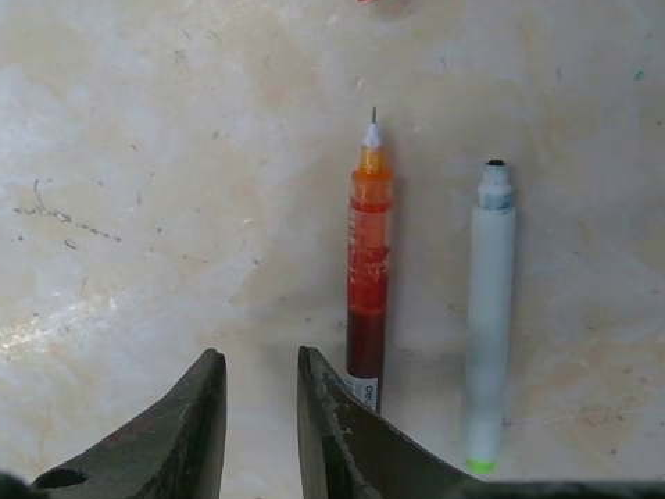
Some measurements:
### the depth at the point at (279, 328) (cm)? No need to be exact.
16 cm

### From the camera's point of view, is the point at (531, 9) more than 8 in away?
no

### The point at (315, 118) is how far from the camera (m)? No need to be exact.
0.14 m

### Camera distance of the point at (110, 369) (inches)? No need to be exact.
7 in

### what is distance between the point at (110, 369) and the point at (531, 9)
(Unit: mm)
146 mm

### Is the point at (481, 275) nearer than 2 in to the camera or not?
no

